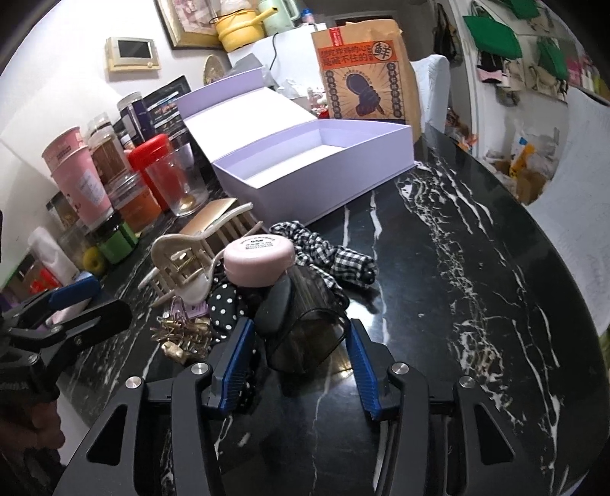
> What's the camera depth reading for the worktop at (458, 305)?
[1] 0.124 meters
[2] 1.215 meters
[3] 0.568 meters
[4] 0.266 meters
1
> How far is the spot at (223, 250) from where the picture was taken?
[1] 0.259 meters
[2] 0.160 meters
2
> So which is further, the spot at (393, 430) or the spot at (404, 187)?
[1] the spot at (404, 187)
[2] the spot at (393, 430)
1
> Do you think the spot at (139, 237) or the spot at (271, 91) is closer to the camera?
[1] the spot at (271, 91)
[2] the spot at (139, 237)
2
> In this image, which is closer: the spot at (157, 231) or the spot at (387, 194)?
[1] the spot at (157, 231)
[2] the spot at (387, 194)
2
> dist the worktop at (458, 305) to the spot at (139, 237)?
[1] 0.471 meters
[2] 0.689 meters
1
